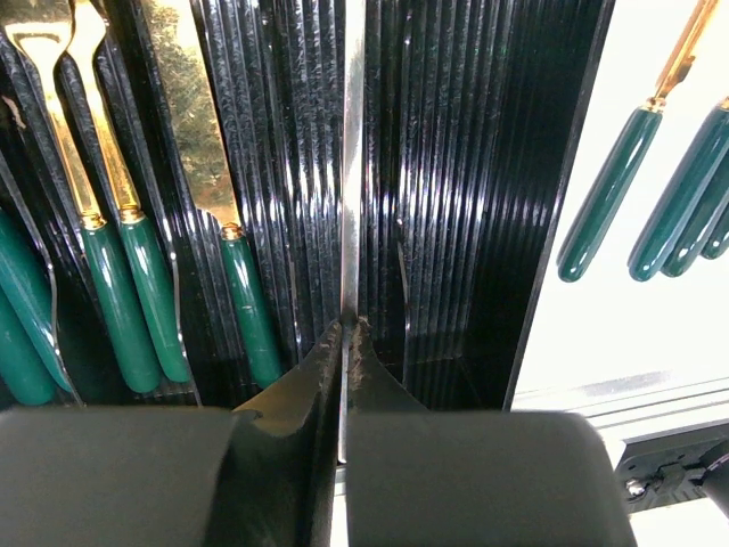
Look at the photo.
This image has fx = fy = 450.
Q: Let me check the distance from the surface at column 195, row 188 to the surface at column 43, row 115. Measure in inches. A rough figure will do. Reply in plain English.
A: Roughly 2 inches.
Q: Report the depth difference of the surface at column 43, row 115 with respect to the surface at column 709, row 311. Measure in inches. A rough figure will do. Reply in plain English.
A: I'd say -5 inches.
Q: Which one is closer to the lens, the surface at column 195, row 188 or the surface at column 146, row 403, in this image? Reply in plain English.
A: That's the surface at column 195, row 188.
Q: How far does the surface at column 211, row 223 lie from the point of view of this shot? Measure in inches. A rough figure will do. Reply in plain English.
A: Approximately 7 inches.
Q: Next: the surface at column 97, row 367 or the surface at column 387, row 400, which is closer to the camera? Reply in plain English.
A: The surface at column 387, row 400 is nearer.
